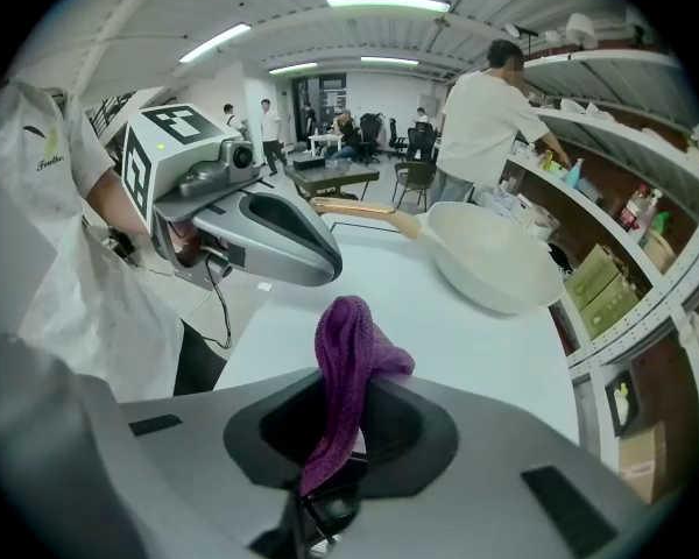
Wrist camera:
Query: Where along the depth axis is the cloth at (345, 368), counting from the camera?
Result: It's about 9.0 cm away.
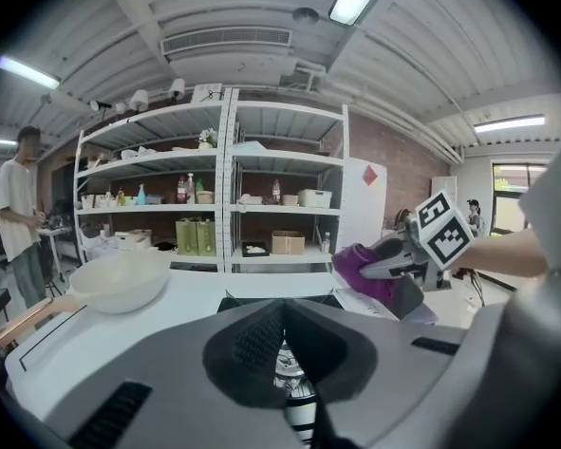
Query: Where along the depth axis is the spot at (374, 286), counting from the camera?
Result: It's about 23.7 cm away.
